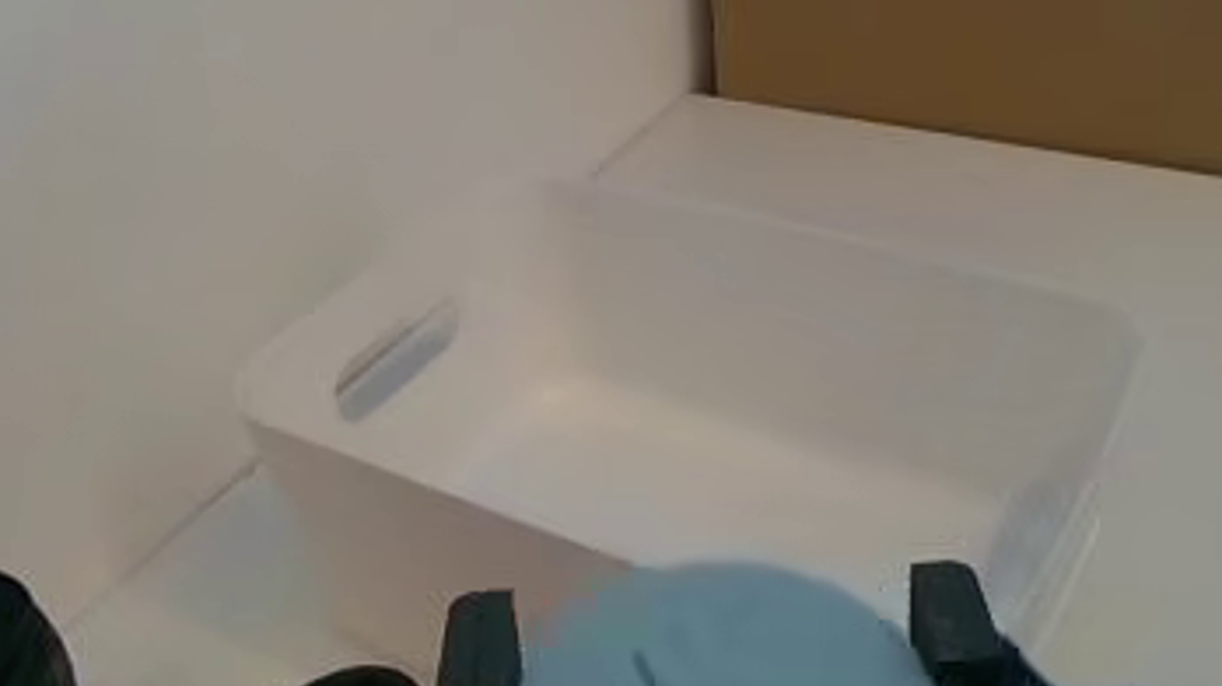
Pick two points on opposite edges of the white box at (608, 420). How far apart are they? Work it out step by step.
Physical size ≈ 31.6 cm
Opposite edges: (254, 433), (1119, 403)
Apparent size = √((1119 − 254)² + (433 − 403)²) = 866 px
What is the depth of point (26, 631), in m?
0.34
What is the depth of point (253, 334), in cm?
63.3
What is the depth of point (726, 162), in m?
0.87
